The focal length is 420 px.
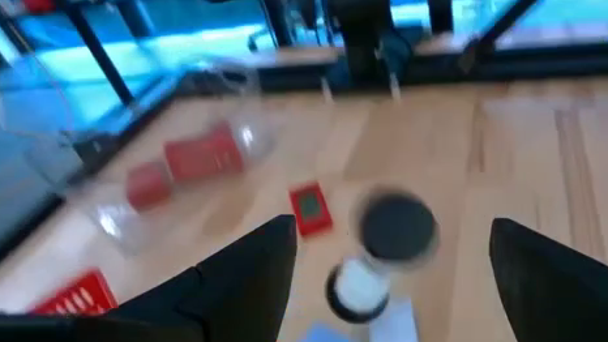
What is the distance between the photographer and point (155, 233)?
20.03 inches

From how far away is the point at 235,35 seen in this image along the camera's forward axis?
3793 mm

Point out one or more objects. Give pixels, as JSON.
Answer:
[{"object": "hourglass", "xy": [395, 225]}]

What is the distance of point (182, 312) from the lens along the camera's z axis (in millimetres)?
62

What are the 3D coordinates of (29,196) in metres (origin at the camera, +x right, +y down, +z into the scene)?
(-1.519, 0.140, 2.529)

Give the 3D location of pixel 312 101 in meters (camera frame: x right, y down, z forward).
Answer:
(0.015, -0.108, 0.656)

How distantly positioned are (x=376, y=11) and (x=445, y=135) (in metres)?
0.20

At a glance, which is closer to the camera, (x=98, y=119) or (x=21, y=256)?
(x=21, y=256)

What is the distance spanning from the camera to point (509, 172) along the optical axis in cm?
41.9

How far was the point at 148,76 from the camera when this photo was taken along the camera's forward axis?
11.669ft

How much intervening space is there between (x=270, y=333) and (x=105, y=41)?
4.98 m

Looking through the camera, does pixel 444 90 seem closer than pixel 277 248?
No

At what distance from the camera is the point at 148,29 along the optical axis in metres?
4.23

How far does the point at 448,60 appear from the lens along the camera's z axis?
0.59 metres

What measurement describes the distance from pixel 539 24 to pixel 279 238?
28.40 inches

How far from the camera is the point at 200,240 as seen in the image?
476mm

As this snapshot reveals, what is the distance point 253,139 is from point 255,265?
52.6cm

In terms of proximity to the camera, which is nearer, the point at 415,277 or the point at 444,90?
the point at 415,277
